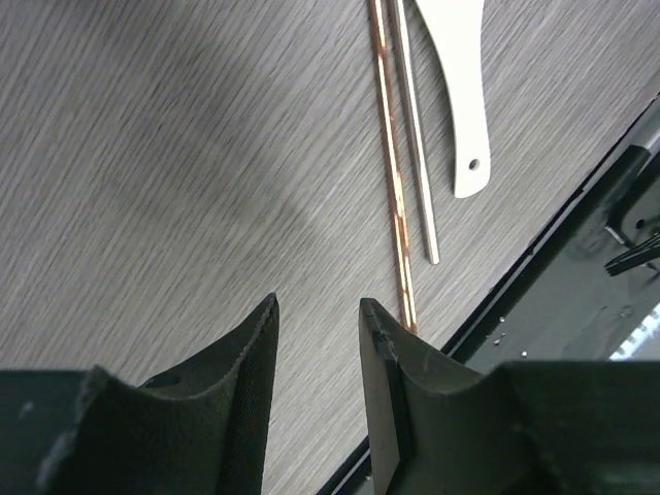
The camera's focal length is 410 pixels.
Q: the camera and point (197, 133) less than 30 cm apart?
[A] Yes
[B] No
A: A
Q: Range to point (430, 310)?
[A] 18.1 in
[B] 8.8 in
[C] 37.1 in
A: B
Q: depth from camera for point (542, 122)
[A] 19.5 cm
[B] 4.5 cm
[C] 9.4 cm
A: A
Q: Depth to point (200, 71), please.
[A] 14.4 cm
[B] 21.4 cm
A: A
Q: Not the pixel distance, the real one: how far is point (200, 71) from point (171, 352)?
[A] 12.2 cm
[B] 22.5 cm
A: A
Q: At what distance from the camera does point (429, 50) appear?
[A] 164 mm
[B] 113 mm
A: A
